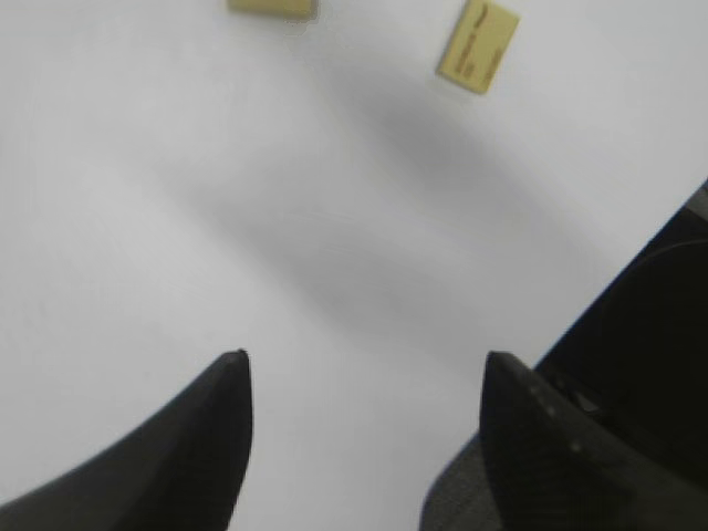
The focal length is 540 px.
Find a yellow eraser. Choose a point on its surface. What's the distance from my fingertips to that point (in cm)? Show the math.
Where the fingertips would meet: at (364, 390), depth ≈ 12.0 cm
Yellow eraser: at (485, 28), depth ≈ 21.2 cm
Ahead = object depth - fingertip depth = 21.2 - 12.0 = 9.2 cm
Right of the fingertips ≈ 4.9 cm
Down from the fingertips ≈ -11.7 cm
Total distance = sqrt(ahead^2 + right^2 + down^2) = sqrt(9.2^2 + 4.9^2 + (-11.7)^2) = 15.7 cm
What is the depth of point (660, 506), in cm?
6.6
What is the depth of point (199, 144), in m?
0.22
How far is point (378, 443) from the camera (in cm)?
26.3
